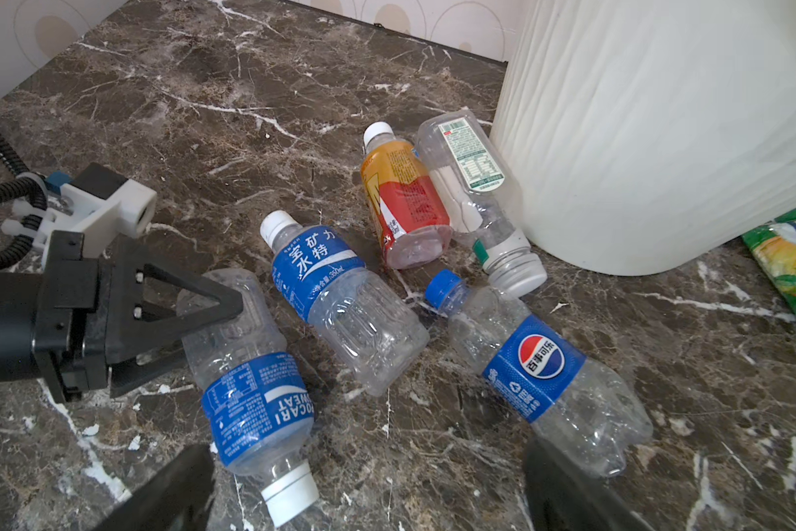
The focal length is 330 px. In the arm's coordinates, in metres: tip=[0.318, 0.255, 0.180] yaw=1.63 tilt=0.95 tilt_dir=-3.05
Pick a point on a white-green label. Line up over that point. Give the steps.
White-green label: at (474, 182)
Where the gripper would land: (378, 457)
Error right in the picture ≈ 0.084 m
Error up in the picture ≈ 0.183 m
Picture right, in the arm's axes = (cos(yaw), sin(yaw)) = (cos(1.63), sin(1.63)) = (-0.059, 0.998)
Picture up, in the arm's axes = (-sin(yaw), cos(yaw)) = (-0.998, -0.059)
Move = error right × picture right + error up × picture up = 0.084 × (-0.059, 0.998) + 0.183 × (-0.998, -0.059) = (-0.188, 0.073) m
New position = tip + move = (0.318, 0.255) + (-0.188, 0.073) = (0.130, 0.328) m
Distance to move = √((-0.188)² + 0.073²) = 0.202 m
Lined up to begin with (within 0.02 m)? 0.202 ≥ 0.02, so no
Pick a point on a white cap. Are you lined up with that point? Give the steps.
White cap: at (278, 226)
Where the gripper would land: (378, 457)
Error right in the picture ≈ -0.077 m
Error up in the picture ≈ 0.158 m
Picture right, in the arm's axes = (cos(yaw), sin(yaw)) = (cos(1.63), sin(1.63)) = (-0.059, 0.998)
Picture up, in the arm's axes = (-sin(yaw), cos(yaw)) = (-0.998, -0.059)
Move = error right × picture right + error up × picture up = -0.077 × (-0.059, 0.998) + 0.158 × (-0.998, -0.059) = (-0.153, -0.086) m
New position = tip + move = (0.318, 0.255) + (-0.153, -0.086) = (0.165, 0.169) m
Distance to move = √((-0.153)² + (-0.086)²) = 0.176 m
Lined up (within 0.02 m)? 0.176 ≥ 0.02, so no
